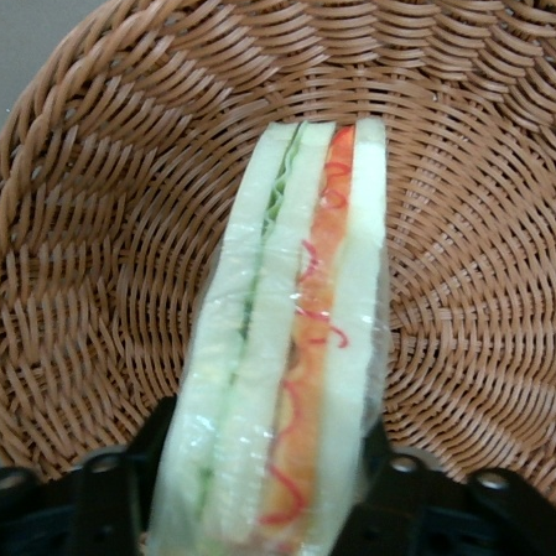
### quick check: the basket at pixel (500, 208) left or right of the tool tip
Right.

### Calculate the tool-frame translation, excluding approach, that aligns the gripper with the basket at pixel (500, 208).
9.3 centimetres to the right, 6.9 centimetres up.

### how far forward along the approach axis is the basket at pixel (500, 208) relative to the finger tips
~4.8 centimetres.

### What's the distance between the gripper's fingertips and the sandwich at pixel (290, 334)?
~4.5 centimetres.

